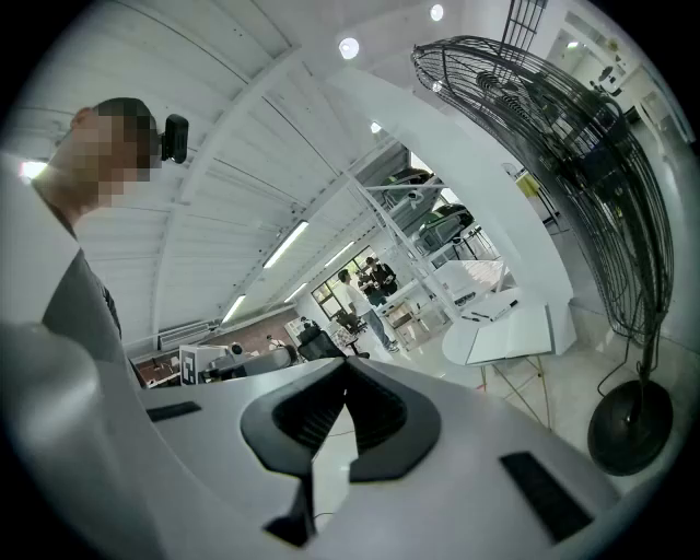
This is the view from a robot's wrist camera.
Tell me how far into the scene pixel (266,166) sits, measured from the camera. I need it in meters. I'd say 1.670 m.
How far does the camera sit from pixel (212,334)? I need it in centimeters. I'd estimate 364.3 cm.
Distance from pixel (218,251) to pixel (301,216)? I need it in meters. Best guess: 1.558 m.
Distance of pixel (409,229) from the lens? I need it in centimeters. The camera is 196.6 cm from pixel (409,229).
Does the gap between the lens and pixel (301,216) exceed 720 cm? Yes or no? no
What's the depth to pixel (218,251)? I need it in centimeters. It's about 222.2 cm away.
